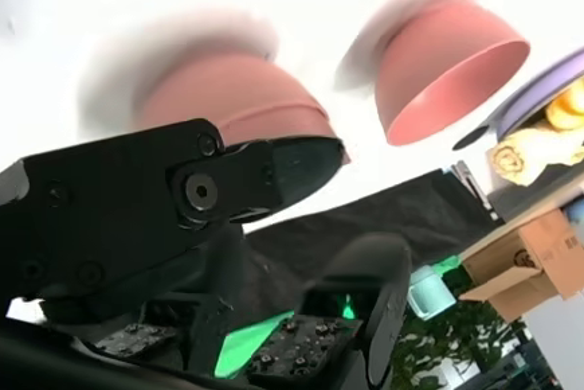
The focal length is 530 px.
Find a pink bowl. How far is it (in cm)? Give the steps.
Pixel: (457, 53)
Endpoints: (378, 113), (502, 20)
Span in the image = √((502 - 378)² + (113 - 20)²) = 155 px
Real span ≈ 9.6 cm
Depth = focal length · real span / span in the image = 530 · 9.6 / 155 = 32.8 cm
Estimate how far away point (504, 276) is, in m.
2.01
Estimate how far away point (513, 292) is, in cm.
210.1
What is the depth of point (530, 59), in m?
0.55
